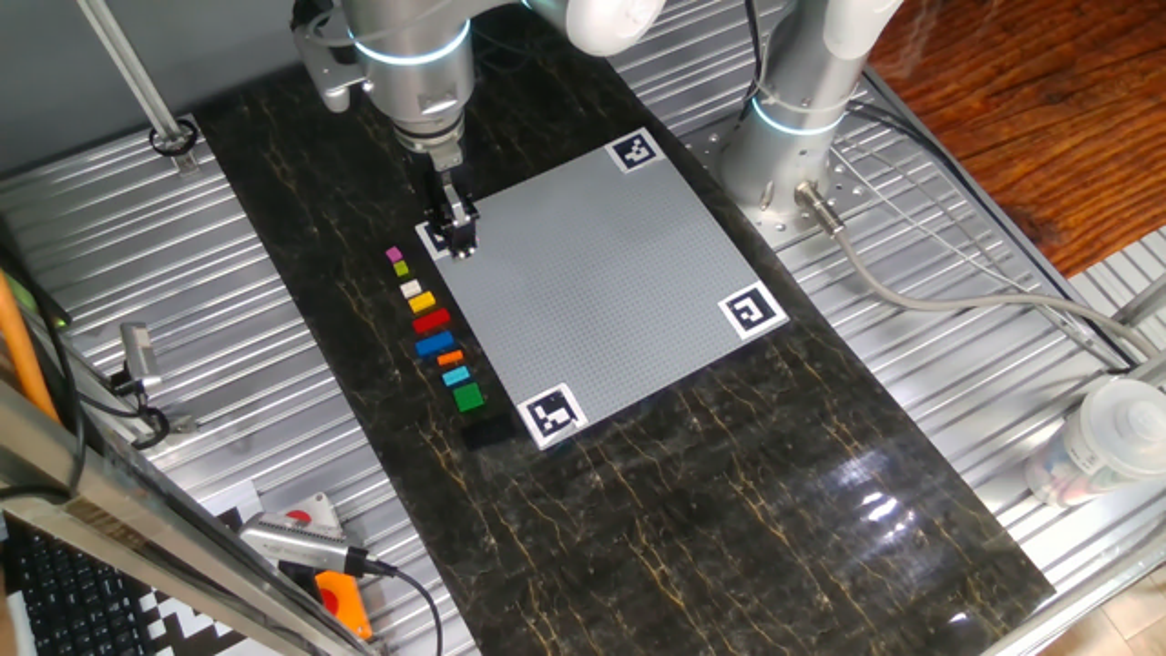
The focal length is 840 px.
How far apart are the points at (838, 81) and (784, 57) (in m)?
0.07
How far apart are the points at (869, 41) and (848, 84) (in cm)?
6.6
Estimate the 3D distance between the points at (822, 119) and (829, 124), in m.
0.02
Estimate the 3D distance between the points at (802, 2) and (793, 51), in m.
0.07
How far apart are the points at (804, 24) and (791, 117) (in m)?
0.13
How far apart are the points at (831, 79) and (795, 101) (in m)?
0.05
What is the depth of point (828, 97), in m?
1.02
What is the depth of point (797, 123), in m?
1.06
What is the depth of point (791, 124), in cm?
106.6
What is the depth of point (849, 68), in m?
0.99
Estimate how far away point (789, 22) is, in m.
0.97
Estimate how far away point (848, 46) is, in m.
0.95
